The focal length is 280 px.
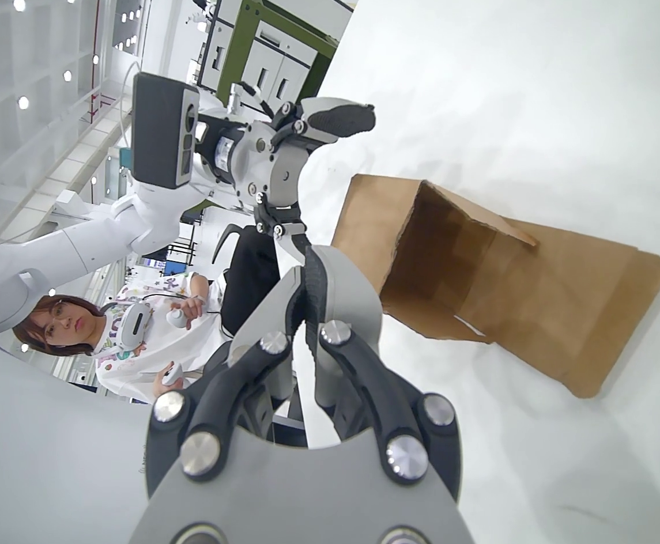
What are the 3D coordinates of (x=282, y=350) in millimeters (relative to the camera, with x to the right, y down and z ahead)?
(-14, 23, 83)

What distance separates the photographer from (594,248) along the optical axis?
0.470ft

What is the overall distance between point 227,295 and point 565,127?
81.5cm

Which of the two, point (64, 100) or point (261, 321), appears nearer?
point (261, 321)

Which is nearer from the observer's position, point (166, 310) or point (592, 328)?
point (592, 328)

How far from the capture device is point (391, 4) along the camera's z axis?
33.2 cm

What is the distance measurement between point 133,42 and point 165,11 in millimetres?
994

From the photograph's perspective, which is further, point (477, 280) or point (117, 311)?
point (117, 311)

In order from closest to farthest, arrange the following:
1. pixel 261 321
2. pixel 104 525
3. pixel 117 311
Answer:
pixel 261 321 → pixel 104 525 → pixel 117 311

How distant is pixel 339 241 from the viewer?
22.6 centimetres

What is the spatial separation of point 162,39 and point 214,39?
5.031 meters

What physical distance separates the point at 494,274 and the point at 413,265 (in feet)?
0.212

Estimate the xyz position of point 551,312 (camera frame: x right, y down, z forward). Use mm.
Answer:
(129, 23, 158)

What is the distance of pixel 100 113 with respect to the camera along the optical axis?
4.893 metres

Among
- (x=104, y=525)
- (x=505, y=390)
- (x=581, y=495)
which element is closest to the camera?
(x=581, y=495)

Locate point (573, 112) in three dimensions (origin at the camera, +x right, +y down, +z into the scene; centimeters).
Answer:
(15.6, -10.2, 16.3)

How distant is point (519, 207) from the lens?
18.8 centimetres

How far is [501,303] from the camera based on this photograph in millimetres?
184

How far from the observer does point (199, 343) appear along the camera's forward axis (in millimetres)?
879

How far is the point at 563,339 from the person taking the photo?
0.151 m

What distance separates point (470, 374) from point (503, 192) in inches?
5.36

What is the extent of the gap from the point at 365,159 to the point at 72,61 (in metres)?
7.010

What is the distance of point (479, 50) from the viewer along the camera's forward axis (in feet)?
0.735
